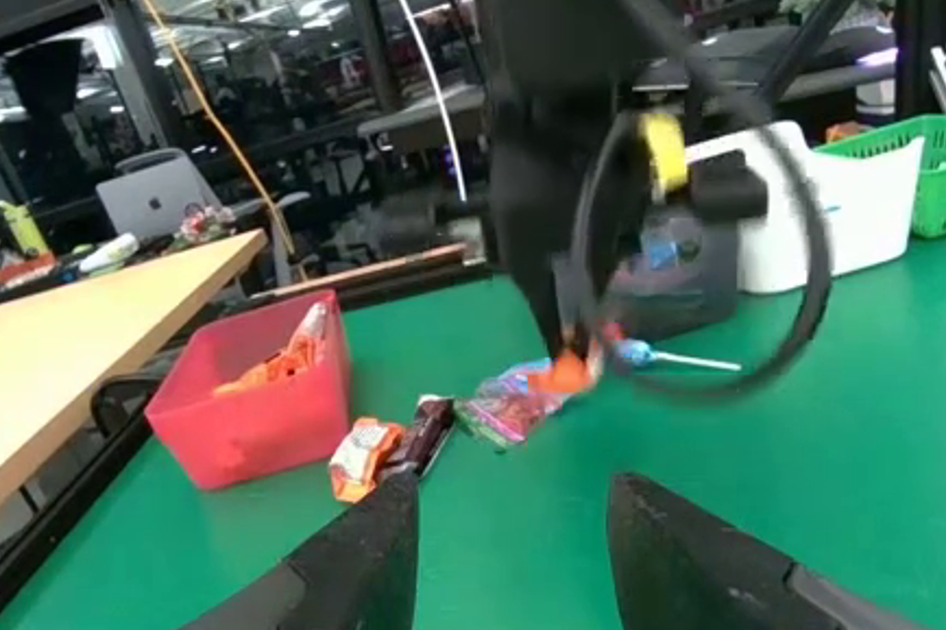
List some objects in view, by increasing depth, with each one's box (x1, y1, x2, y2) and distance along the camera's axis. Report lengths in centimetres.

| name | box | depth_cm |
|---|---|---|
| orange snack packet | [329, 416, 403, 504] | 42.0 |
| clear plastic candy bag | [458, 360, 571, 449] | 45.4 |
| red plastic bin | [146, 290, 351, 490] | 46.2 |
| white plastic bin | [689, 122, 924, 294] | 48.9 |
| silver laptop | [96, 157, 220, 240] | 228.2 |

